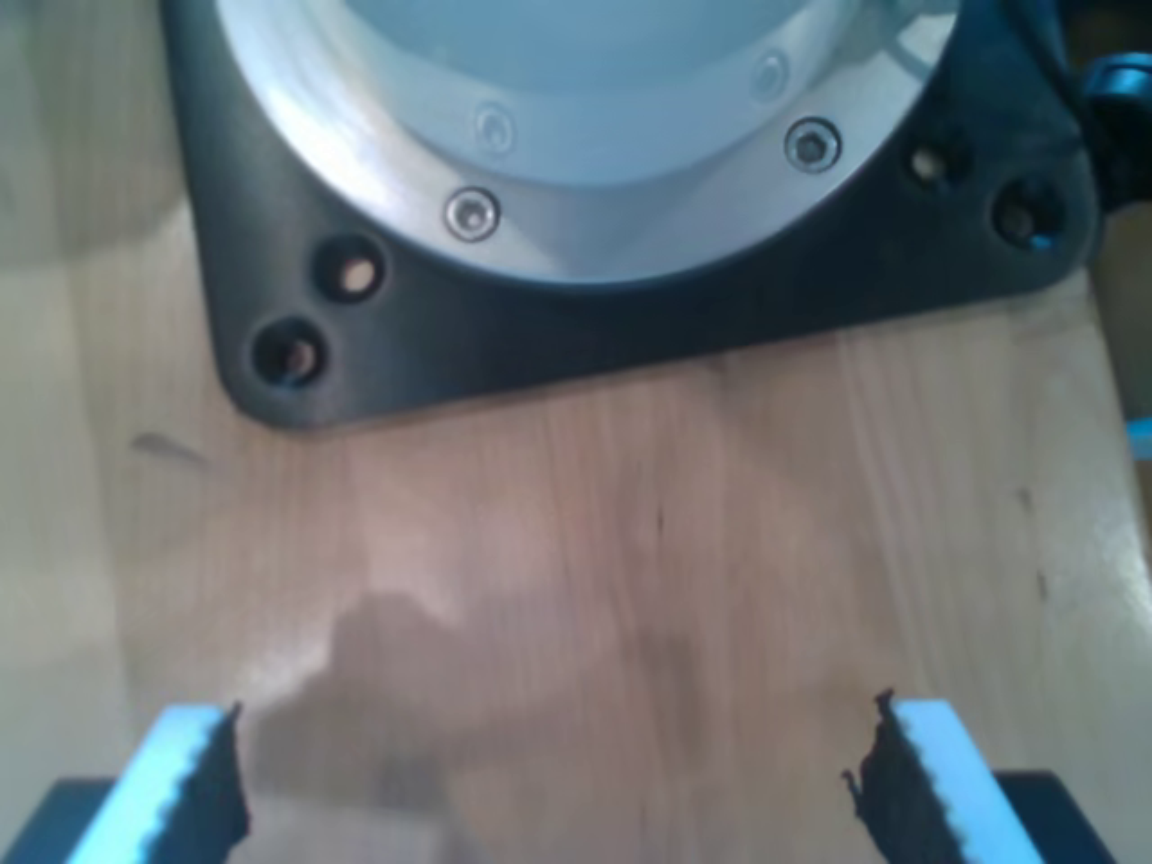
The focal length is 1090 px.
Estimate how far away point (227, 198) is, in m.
0.184
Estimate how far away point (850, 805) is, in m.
0.181
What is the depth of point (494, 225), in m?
0.166
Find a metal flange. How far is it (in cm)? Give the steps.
Pixel: (593, 234)
Edge pixels: (287, 141), (882, 141)
Span in the image = 882 - 287 = 595 px
True span ~ 8.9 cm
Distance from the camera = focal length * true span / span in the image = 1090 * 8.9 / 595 = 16.3 cm
